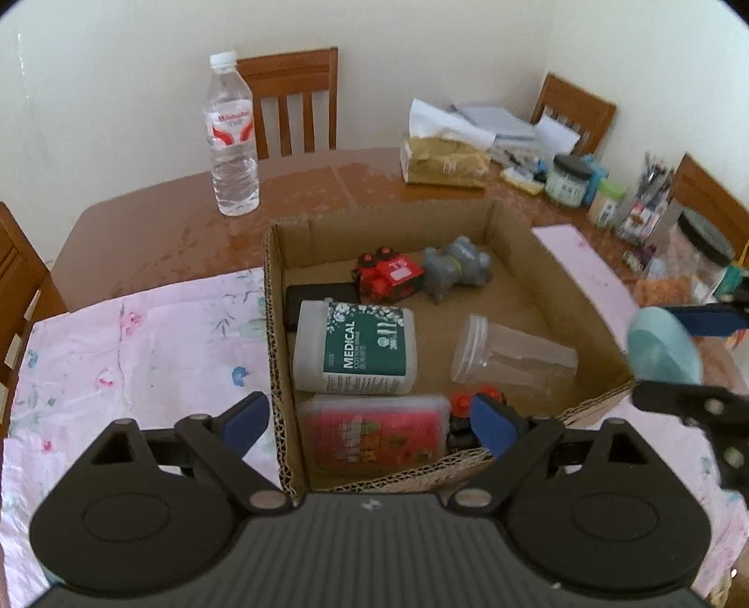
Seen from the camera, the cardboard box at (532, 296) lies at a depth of thirty-three centimetres.
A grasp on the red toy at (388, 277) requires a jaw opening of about six centimetres.
